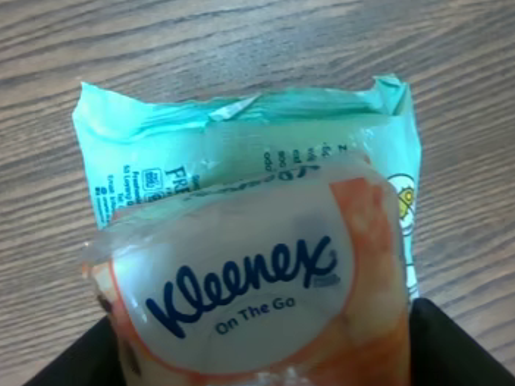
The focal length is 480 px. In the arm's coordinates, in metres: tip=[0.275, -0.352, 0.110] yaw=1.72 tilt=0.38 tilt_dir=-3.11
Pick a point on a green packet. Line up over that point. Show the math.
Green packet: pixel (160, 148)
Where the gripper would land: (266, 325)
Offset right in the picture ≈ -0.022 m
Offset up in the picture ≈ 0.035 m
Picture right, in the arm's axes = (cos(yaw), sin(yaw)) = (cos(1.72), sin(1.72)) = (-0.149, 0.989)
Picture up, in the arm's axes = (-sin(yaw), cos(yaw)) = (-0.989, -0.149)
Move = offset right × picture right + offset up × picture up = -0.022 × (-0.149, 0.989) + 0.035 × (-0.989, -0.149) = (-0.031, -0.027) m
Target = tip + move = (0.275, -0.352) + (-0.031, -0.027) = (0.244, -0.379) m
Length of the move = √((-0.031)² + (-0.027)²) = 0.041 m
Lined up before moving (within 0.02 m)? 0.041 ≥ 0.02, so no
